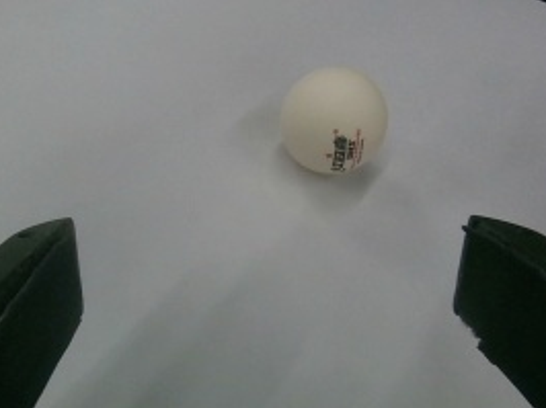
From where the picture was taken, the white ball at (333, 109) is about 15 centimeters away.
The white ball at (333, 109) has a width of 4 centimeters.
